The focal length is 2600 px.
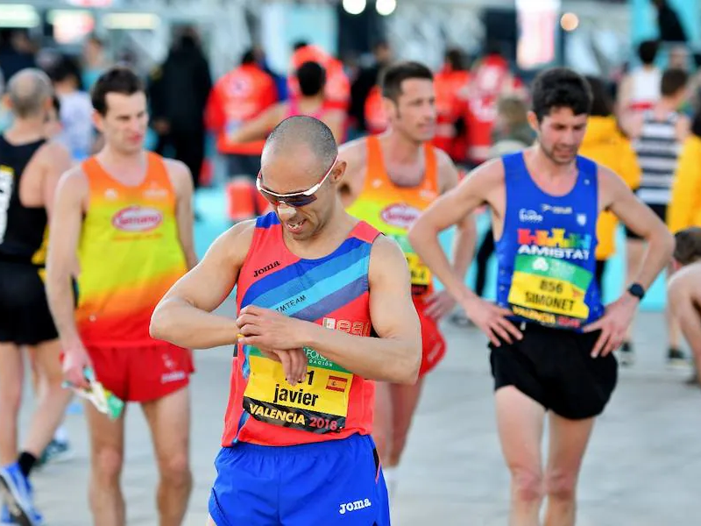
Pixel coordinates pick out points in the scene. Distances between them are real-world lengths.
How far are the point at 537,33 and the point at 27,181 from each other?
1677 inches

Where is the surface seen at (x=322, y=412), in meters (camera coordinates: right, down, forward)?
(-0.08, 0.41, 7.21)

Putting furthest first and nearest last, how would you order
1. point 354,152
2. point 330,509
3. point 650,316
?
point 650,316 > point 354,152 > point 330,509

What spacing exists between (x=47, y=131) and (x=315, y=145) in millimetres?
6742

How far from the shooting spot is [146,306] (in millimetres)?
10807

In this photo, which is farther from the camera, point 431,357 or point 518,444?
point 431,357

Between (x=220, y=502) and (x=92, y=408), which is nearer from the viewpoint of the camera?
(x=220, y=502)

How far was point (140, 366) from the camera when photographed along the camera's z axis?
1072 centimetres

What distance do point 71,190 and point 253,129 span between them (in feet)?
34.4

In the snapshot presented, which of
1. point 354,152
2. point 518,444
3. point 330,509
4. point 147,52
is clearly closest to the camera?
point 330,509

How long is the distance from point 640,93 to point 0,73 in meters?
10.7

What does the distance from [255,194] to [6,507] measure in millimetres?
16748

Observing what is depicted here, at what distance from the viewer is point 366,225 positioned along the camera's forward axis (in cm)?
732

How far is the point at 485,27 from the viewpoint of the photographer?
54864 millimetres

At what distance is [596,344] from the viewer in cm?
1025

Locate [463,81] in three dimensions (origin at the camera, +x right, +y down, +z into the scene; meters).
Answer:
(1.43, -2.31, 33.01)

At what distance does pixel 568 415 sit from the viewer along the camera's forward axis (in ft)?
33.8

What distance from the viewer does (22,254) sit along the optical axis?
1285 cm

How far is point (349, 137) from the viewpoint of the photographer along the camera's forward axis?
37407 mm

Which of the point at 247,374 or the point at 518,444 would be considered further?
the point at 518,444

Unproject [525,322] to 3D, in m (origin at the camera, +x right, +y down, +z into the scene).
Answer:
(0.70, 0.24, 10.35)

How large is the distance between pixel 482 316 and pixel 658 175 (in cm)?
981

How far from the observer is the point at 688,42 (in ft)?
115
